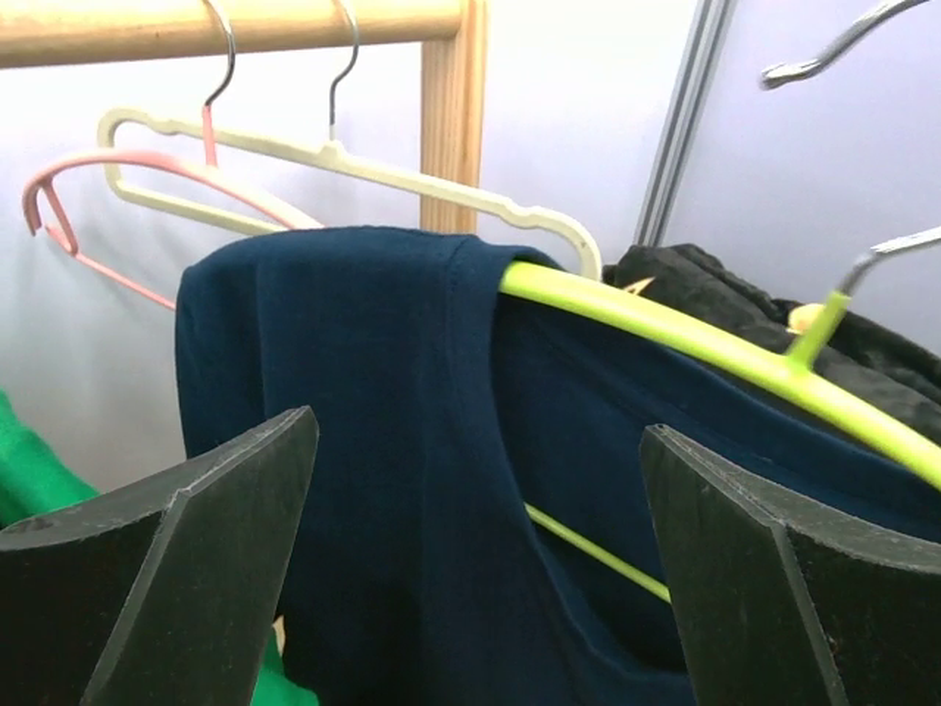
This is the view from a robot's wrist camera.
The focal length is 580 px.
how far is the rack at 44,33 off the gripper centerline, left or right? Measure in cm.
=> 16.4 cm to the left, roughly.
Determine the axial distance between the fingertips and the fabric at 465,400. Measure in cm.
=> 2.3 cm from the fingertips.
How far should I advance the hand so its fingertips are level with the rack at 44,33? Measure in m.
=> The rack at 44,33 is 0.142 m ahead.
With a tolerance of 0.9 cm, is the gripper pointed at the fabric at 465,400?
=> no
